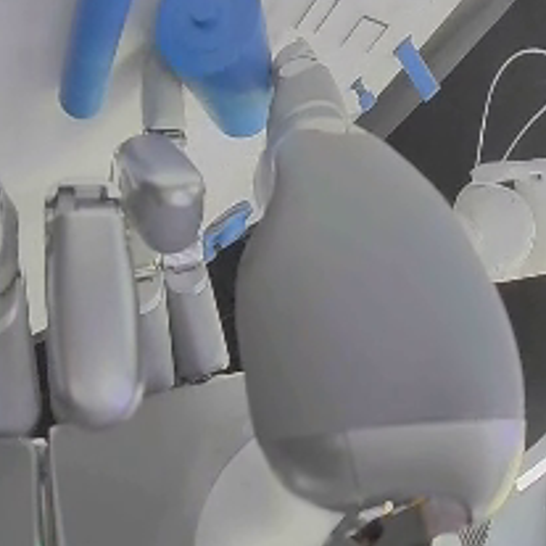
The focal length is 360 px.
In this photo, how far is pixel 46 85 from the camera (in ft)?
0.300

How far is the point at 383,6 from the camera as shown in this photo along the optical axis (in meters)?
0.195

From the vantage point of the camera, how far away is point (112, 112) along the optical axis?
0.125m

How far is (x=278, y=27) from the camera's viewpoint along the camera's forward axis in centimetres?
13.6

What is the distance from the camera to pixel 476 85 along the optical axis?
2.192 ft

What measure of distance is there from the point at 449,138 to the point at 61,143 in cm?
82.0

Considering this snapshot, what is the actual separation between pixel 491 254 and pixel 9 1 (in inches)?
16.68

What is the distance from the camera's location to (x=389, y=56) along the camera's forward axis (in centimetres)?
27.5

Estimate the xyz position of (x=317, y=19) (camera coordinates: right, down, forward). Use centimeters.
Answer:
(2.1, -8.7, 13.7)

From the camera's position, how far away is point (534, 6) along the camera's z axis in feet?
1.756

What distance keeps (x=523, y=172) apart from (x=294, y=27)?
13.97 inches

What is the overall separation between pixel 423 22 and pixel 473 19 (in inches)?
9.04

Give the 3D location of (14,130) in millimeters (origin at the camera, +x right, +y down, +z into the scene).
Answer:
(-88, -35, 96)

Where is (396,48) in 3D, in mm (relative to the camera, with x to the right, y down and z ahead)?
(102, -136, 248)

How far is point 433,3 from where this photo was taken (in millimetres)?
248

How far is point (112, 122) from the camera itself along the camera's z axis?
131mm
